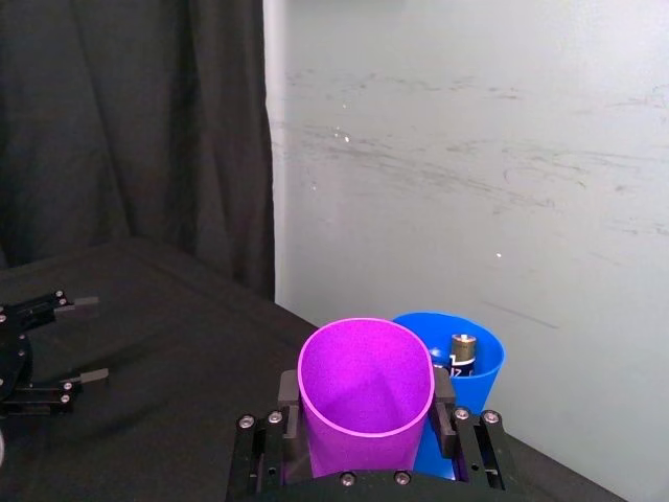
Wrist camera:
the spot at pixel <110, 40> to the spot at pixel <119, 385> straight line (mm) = 563
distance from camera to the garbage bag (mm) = Not visible
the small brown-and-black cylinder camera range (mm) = 226
